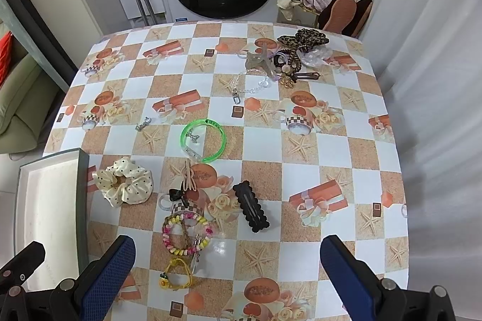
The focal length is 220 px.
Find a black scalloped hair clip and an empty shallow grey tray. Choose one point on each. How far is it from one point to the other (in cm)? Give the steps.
Black scalloped hair clip: at (251, 205), depth ≈ 32.8 cm
Empty shallow grey tray: at (51, 203), depth ≈ 34.2 cm
Offset in the image plane ≈ 39.8 cm
Depth offset = 34.2 − 32.8 = 1.4 cm
Straight-line distance = √(offset in the image plane² + depth offset²) = √(39.8² + 1.4²) = 39.8 cm
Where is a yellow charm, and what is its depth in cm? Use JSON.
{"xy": [176, 276], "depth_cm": 30.6}
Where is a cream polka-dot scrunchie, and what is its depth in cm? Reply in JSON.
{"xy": [123, 180], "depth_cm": 34.3}
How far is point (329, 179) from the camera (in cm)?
34.4
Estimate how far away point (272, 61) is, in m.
0.410
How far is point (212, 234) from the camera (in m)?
0.324
